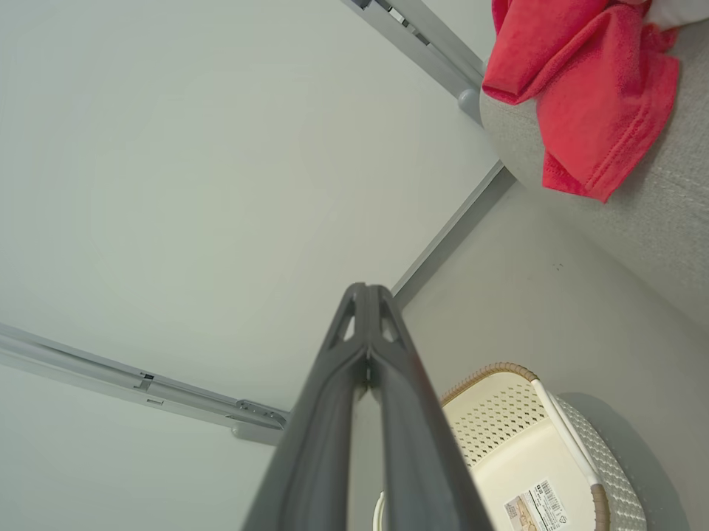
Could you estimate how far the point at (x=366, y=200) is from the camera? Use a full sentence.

Looking through the camera, the point at (x=366, y=200) is about 77.1 cm away.

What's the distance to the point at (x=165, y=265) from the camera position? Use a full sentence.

The picture puts the point at (x=165, y=265) at a depth of 80.0 cm.

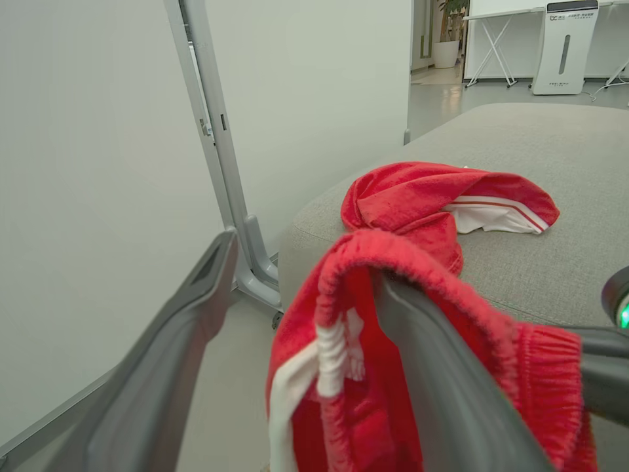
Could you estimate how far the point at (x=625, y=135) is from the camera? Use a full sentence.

Looking through the camera, the point at (x=625, y=135) is about 72.5 cm away.

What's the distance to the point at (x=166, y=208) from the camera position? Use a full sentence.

The picture puts the point at (x=166, y=208) at a depth of 64.4 cm.

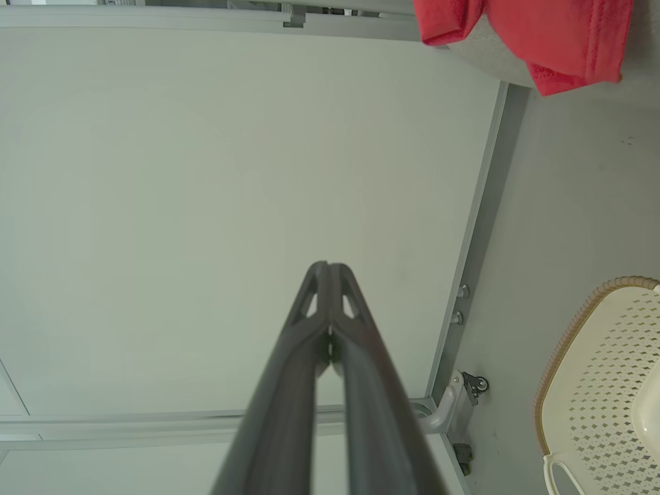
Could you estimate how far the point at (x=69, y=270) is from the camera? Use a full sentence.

Looking through the camera, the point at (x=69, y=270) is about 76.2 cm away.

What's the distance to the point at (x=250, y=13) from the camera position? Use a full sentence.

The picture puts the point at (x=250, y=13) at a depth of 58.3 cm.

